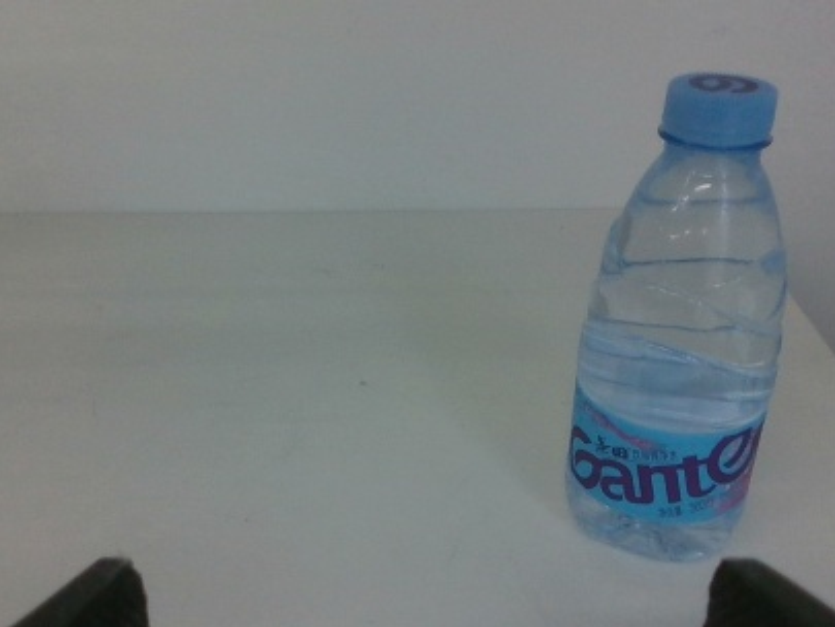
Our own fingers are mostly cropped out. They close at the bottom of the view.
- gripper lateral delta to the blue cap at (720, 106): 88 mm right.
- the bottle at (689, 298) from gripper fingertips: 199 mm.
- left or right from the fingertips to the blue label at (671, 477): Right.
